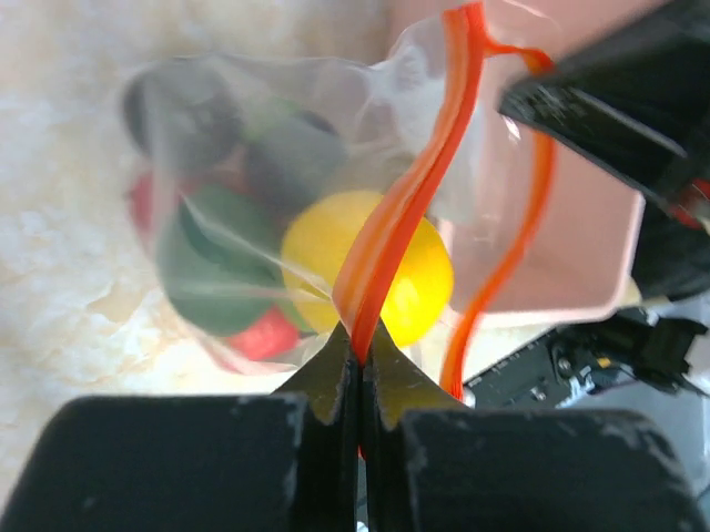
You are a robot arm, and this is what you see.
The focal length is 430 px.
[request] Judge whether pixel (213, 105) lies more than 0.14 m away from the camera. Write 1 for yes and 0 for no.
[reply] 1
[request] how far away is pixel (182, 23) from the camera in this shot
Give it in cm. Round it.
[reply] Approximately 31 cm.
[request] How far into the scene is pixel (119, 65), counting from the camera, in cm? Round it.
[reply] Approximately 30 cm.
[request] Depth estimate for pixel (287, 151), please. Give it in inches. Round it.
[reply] Approximately 9 in.
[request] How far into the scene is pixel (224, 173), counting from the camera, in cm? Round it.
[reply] Approximately 22 cm.
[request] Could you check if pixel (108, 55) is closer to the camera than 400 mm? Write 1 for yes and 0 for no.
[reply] 1
